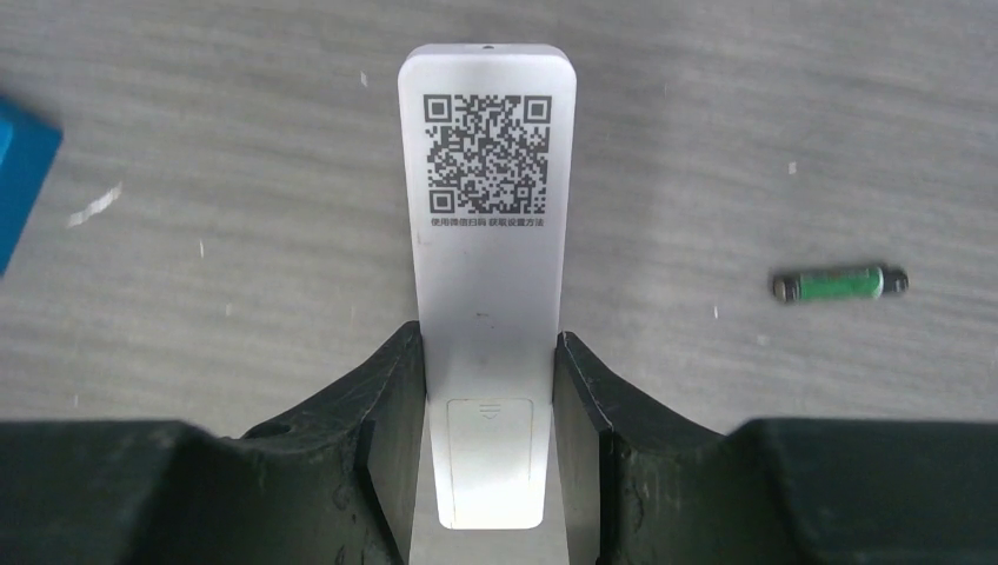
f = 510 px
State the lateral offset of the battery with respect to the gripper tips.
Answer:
5 inches to the right.
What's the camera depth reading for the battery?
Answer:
About 7 inches.
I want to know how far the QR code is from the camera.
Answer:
About 4 inches.
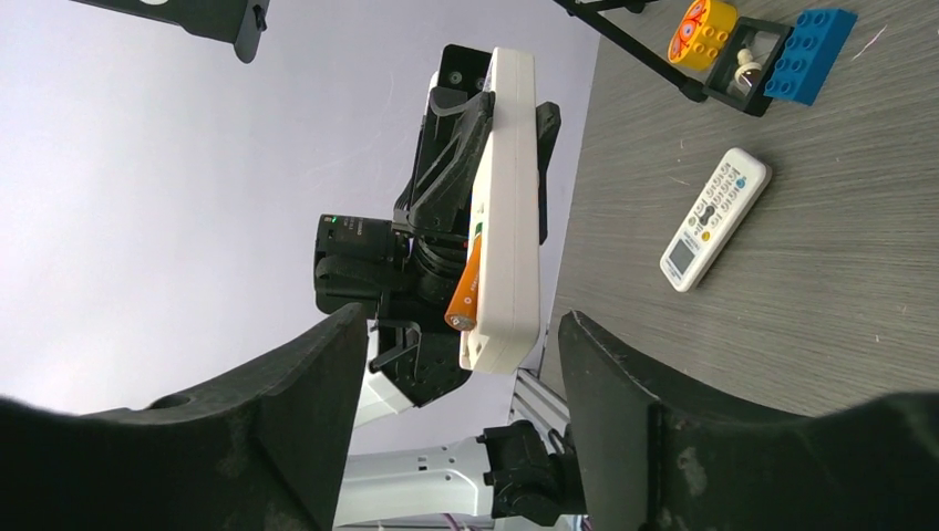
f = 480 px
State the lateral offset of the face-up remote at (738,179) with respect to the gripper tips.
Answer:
9 inches to the right.
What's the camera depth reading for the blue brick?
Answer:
About 14 inches.
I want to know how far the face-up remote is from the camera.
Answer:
About 16 inches.
